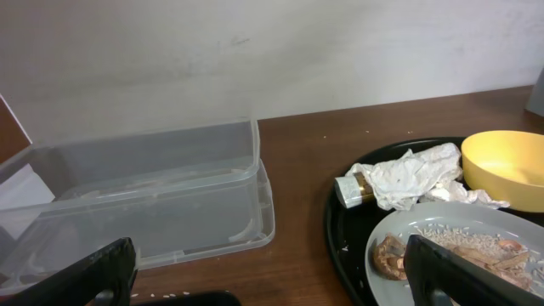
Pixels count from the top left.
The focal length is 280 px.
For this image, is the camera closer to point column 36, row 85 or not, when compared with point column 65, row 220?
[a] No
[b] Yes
a
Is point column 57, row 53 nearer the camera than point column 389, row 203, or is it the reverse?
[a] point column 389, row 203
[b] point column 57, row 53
a
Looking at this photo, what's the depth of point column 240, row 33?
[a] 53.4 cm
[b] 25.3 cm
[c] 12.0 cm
a
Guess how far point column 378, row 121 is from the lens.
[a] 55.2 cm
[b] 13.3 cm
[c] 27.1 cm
a
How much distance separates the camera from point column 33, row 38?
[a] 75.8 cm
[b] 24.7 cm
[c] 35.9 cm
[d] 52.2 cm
d
